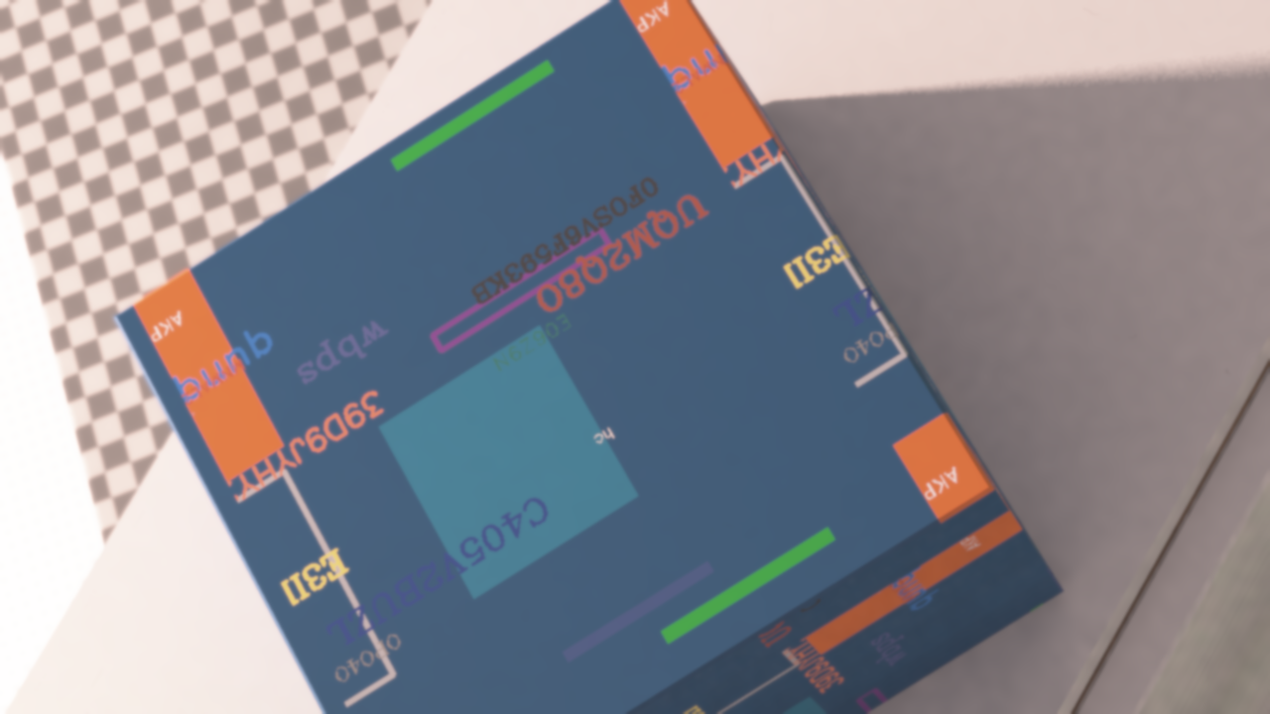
Guess how far pixel (475, 521) is from the lens. I need it in cm. Number only.
81.2

Note to self: check how much farther pixel (163, 423) is from the camera than pixel (990, 706). I need it in cm. Number only.
64.3

pixel (952, 705) further from lens than pixel (24, 655)
No

If you stretched a string from pixel (163, 423) straight to pixel (217, 417), how long would it be? I need it in cm. Number only.
66.8

